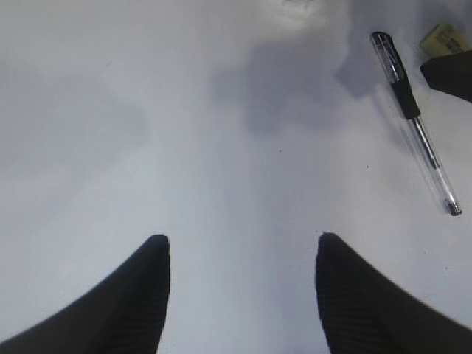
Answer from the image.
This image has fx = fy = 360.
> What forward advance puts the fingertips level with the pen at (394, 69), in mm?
171
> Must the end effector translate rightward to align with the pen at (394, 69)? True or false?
true
